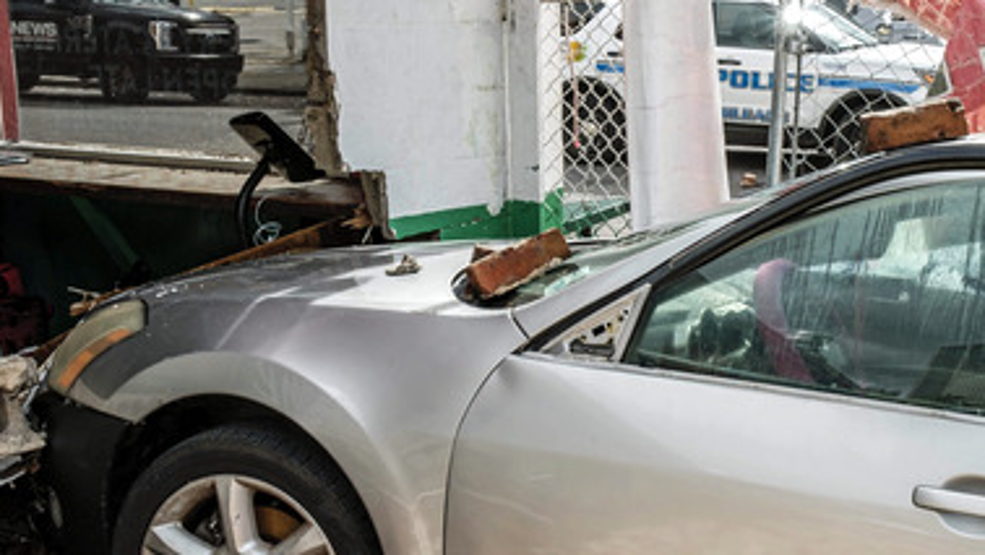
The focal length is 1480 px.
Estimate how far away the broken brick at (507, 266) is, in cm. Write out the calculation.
Endpoints: (457, 291), (569, 248)
Physical size: about 28.1 cm
Size in the image = sqrt((569 - 457)^2 + (291 - 248)^2) = 120 px
Distance from the camera = focal length * physical size / size in the image = 1480 * 28.1 / 120 = 346.6 cm
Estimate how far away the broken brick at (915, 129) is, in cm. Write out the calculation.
Endpoints: (861, 133), (966, 117)
Physical size: about 25.6 cm
Size in the image = sqrt((966 - 861)^2 + (133 - 117)^2) = 106 px
Distance from the camera = focal length * physical size / size in the image = 1480 * 25.6 / 106 = 357.4 cm
